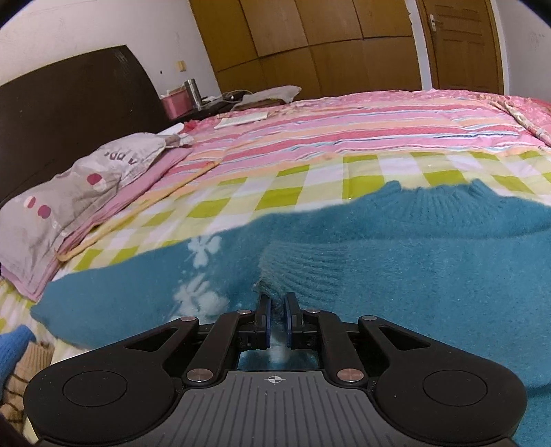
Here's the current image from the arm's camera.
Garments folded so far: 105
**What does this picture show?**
A black two-fingered gripper is held over a bed with a dark teal cloth spread across striped and checked bedding, with wooden furniture in the background.

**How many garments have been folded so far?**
105 garments have been folded so far.

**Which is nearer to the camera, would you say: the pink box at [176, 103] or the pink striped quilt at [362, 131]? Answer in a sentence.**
Weighing the pink box at [176, 103] against the pink striped quilt at [362, 131] for camera distance, the nearer is the pink striped quilt.

